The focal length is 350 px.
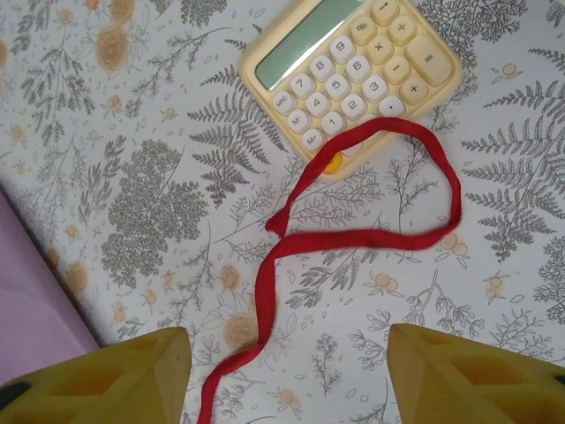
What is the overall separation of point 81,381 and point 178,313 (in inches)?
11.11

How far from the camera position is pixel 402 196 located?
0.264m

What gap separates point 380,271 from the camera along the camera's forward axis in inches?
10.78

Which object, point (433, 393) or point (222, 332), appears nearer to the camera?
point (433, 393)

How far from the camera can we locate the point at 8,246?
0.356 meters

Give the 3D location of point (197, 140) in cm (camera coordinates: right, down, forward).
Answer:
(-8.0, -6.6, 31.5)

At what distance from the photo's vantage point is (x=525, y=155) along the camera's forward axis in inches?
9.31

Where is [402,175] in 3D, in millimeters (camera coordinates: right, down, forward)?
(89, -28, 263)

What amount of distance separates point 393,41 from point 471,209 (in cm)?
13.2

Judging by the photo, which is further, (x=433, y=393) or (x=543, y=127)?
(x=543, y=127)

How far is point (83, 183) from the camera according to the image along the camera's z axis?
1.183ft

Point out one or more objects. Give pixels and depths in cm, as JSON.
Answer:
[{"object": "calculator", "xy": [353, 65], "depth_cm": 24.3}, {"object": "ribbon", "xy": [353, 238], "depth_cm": 27.7}]

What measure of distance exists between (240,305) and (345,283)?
0.100m

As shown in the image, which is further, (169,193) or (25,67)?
(25,67)

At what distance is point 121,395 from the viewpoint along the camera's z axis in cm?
6.0

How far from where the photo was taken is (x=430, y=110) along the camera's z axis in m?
0.235

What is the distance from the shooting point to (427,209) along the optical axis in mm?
259

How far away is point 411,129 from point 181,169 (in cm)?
20.4
